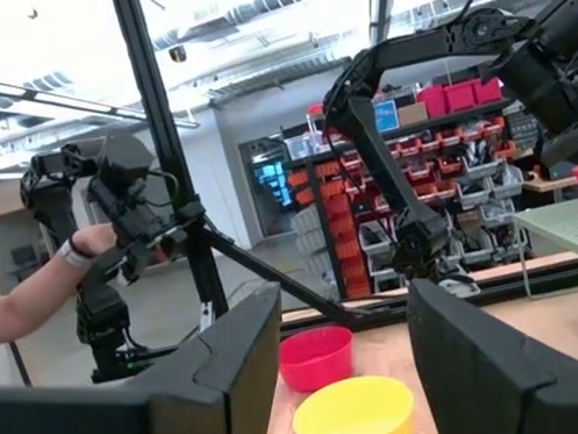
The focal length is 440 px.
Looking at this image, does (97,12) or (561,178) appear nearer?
(561,178)

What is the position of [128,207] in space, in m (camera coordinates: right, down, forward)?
(-0.247, -0.014, 0.683)

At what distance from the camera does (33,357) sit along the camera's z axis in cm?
335.7

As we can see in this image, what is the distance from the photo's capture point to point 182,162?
2.527ft

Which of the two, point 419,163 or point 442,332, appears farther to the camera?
point 419,163

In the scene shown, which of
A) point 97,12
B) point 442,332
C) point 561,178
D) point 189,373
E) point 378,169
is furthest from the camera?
point 97,12

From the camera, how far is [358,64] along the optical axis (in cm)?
70.2

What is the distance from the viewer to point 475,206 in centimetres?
218.2

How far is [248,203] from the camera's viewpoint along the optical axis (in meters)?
5.216

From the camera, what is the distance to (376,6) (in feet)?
12.350

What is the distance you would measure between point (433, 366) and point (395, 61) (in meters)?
0.646

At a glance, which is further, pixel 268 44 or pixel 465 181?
pixel 268 44

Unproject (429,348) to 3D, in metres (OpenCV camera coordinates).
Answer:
(0.029, 0.027, 0.090)

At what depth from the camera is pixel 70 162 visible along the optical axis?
2.351ft

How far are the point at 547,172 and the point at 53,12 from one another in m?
3.601

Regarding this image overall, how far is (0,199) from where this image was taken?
474.7 centimetres

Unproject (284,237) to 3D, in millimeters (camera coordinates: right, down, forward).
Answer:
(-45, 242, 5193)

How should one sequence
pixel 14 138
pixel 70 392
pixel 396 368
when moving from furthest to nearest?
pixel 14 138 > pixel 396 368 > pixel 70 392

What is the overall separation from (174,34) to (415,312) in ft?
14.605

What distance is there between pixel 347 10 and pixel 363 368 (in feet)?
13.200

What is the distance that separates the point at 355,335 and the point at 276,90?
4689 millimetres

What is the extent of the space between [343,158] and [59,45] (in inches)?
109.81

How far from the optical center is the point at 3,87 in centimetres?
385.1
